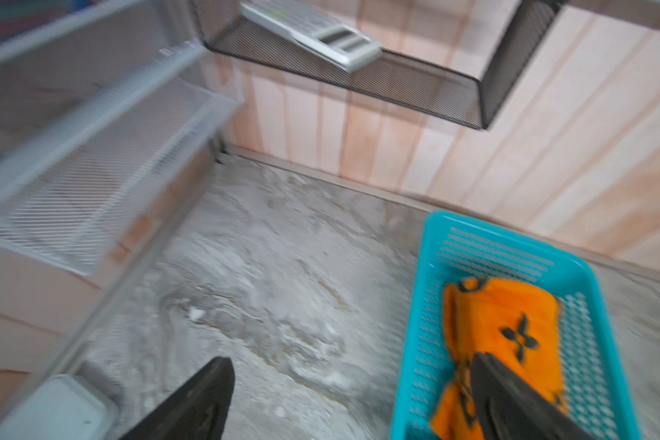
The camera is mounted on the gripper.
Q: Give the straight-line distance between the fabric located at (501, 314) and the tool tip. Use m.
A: 0.301 m
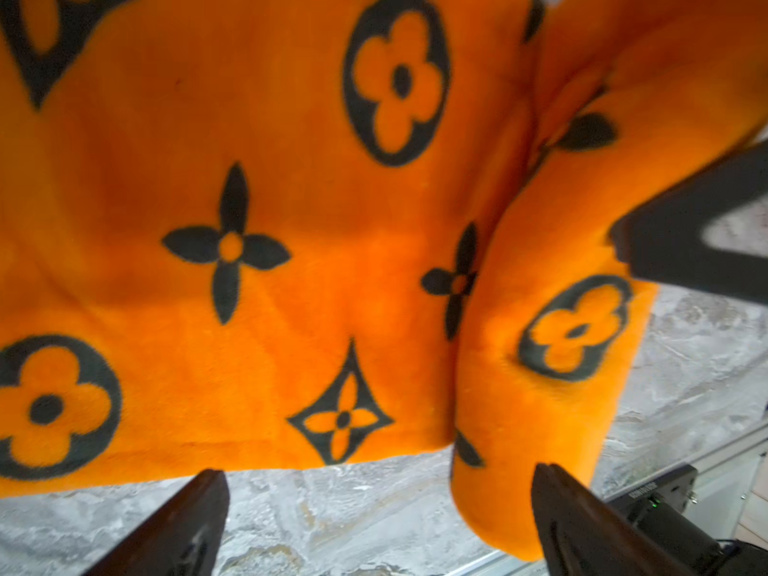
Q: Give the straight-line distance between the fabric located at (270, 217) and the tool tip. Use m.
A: 0.104 m
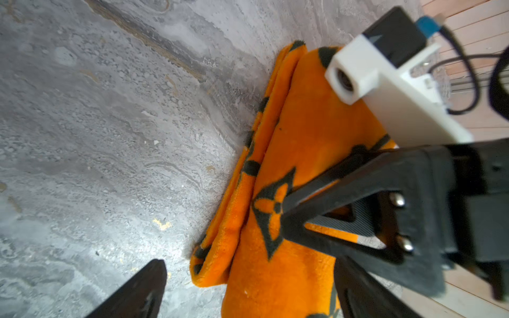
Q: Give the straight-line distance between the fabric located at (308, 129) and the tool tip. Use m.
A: 0.095 m
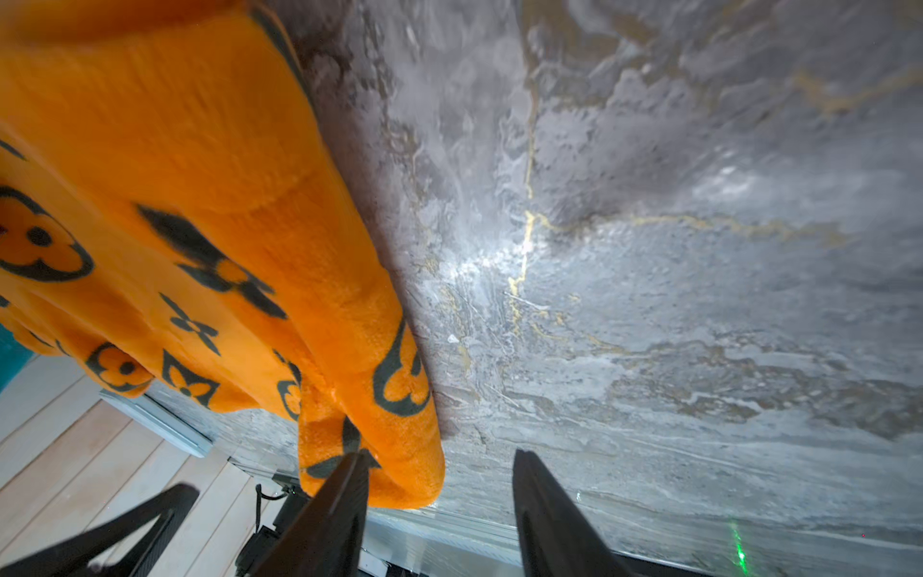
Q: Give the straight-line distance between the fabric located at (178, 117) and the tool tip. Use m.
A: 0.109 m
